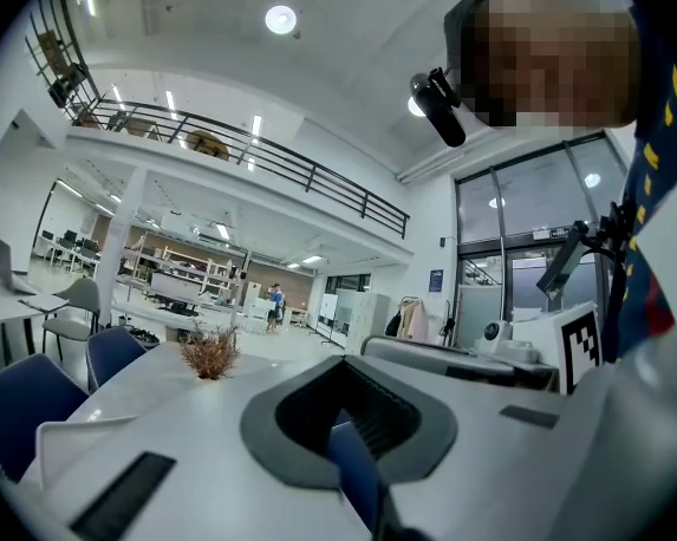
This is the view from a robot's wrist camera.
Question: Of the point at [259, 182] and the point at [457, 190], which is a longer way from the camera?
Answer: The point at [457, 190].

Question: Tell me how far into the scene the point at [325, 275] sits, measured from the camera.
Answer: Approximately 6.71 m.

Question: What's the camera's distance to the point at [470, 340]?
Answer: Approximately 2.69 m.

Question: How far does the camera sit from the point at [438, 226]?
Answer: Approximately 3.61 m.

